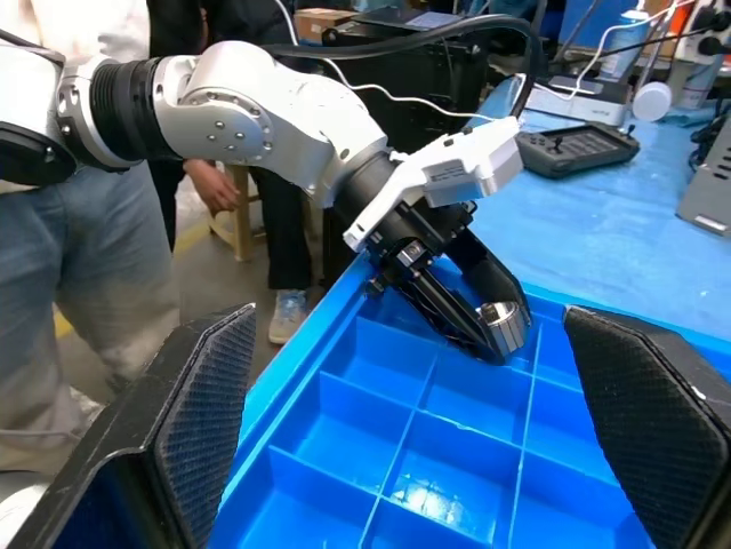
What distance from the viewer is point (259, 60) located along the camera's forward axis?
25.4 centimetres

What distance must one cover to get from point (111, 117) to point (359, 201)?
0.505ft

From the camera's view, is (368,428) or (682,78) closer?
(368,428)

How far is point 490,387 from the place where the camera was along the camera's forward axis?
0.814ft

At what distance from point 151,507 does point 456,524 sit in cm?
17.5

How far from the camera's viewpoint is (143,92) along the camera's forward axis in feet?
0.830

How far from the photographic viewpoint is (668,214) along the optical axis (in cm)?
50.5

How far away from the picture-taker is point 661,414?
0.231ft

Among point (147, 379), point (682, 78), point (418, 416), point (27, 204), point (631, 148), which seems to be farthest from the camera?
point (682, 78)

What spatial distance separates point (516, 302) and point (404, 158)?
106mm

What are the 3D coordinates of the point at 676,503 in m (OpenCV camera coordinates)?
(0.048, 0.034, 0.067)

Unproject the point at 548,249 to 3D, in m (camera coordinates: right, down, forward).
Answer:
(0.177, -0.026, 0.421)

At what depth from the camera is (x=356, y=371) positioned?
0.272 meters

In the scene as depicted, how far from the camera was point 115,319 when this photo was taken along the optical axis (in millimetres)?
737

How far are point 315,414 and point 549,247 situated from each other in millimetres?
292

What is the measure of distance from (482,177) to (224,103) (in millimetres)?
144

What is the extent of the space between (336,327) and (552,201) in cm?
35.7

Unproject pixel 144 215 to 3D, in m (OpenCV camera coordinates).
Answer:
(-0.320, -0.092, 0.660)

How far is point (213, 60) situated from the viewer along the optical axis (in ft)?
0.810

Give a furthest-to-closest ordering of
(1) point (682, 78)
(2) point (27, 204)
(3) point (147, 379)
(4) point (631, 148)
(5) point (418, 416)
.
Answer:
(1) point (682, 78) → (4) point (631, 148) → (2) point (27, 204) → (5) point (418, 416) → (3) point (147, 379)

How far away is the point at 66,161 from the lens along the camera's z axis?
0.279 m

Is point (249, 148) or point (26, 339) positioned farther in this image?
point (26, 339)

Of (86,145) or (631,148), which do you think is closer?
(86,145)
